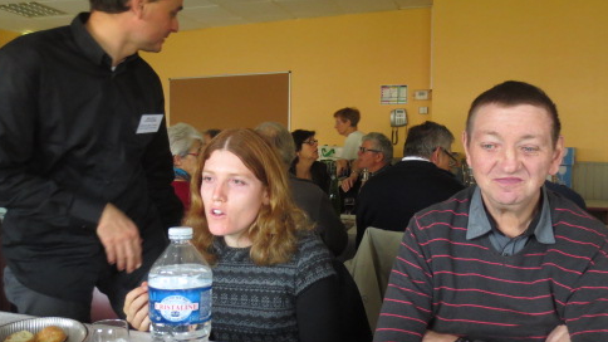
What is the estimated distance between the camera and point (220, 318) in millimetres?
1501

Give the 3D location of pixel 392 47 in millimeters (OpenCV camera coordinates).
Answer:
(1204, -1679, 6960)

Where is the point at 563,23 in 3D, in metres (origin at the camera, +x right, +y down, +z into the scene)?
(3.02, -1.72, 5.88)

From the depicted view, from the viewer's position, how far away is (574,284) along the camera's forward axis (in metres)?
1.27

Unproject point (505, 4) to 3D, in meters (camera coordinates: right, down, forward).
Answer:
(2.40, -1.98, 6.03)

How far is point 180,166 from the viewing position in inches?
139

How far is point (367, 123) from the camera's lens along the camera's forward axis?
23.6ft

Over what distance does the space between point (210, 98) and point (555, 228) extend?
7246 mm

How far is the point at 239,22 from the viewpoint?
7628mm

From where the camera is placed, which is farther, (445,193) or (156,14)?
(445,193)

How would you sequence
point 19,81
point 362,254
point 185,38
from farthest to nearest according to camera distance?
point 185,38, point 362,254, point 19,81

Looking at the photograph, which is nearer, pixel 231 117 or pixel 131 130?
pixel 131 130

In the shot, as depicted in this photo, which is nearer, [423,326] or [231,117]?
[423,326]

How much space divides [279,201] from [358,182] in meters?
3.71

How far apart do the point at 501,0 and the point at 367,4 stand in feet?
5.39

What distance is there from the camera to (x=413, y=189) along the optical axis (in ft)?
9.02

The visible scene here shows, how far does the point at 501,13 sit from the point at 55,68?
18.4ft

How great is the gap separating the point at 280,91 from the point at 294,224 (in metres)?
6.26

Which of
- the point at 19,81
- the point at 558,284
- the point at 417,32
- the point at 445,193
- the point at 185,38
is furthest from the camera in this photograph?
the point at 185,38

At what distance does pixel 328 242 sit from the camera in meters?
2.74

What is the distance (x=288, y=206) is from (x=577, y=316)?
0.83m

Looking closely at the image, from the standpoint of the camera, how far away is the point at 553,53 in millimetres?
5921

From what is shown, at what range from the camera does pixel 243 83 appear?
7.88 metres
